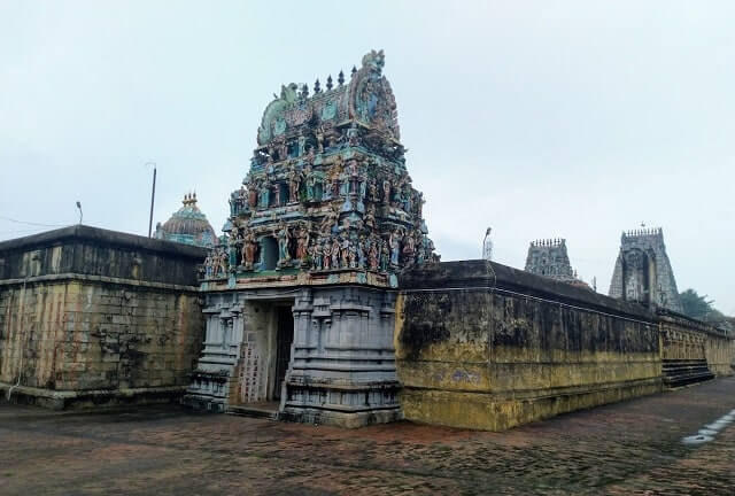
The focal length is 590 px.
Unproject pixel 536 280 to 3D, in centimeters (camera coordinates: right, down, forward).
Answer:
(486, 94, 1700)

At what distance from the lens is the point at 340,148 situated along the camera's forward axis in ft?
58.1

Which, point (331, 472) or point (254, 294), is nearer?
point (331, 472)

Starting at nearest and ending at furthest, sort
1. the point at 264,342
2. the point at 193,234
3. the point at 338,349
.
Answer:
the point at 338,349
the point at 264,342
the point at 193,234

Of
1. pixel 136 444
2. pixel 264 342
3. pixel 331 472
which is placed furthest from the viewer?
pixel 264 342

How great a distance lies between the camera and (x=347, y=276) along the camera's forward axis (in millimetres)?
15414

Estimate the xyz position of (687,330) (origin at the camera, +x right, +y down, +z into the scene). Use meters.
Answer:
(18.05, 4.63, 33.47)

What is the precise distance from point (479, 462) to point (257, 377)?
9.24 metres

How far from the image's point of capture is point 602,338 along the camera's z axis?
69.6 feet

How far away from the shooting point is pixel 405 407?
15758 millimetres

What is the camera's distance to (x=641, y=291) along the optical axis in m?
31.0

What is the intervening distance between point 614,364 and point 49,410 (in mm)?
18871

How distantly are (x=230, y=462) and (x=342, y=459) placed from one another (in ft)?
6.41

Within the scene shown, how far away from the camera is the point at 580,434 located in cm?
1337

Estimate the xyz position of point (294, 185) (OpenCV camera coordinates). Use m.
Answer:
(-2.24, -1.92, 18.20)

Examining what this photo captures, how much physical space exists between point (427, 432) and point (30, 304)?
13.2 m

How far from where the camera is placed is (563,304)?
18.5 meters

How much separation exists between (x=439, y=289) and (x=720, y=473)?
25.3ft

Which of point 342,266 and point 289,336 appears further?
point 289,336

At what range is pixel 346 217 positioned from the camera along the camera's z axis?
16.7 m

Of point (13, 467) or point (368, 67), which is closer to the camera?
point (13, 467)

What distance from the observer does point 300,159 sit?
1842cm

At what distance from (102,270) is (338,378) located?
844 cm
